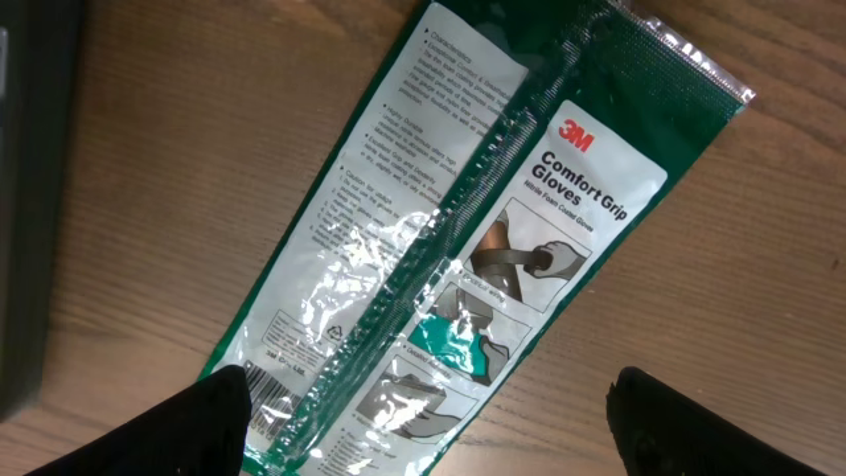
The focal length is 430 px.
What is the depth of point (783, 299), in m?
0.212
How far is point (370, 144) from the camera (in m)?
0.188
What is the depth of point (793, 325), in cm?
21.6
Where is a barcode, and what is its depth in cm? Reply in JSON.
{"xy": [274, 401], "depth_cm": 22.4}
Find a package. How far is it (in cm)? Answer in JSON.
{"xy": [545, 107], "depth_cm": 17.9}
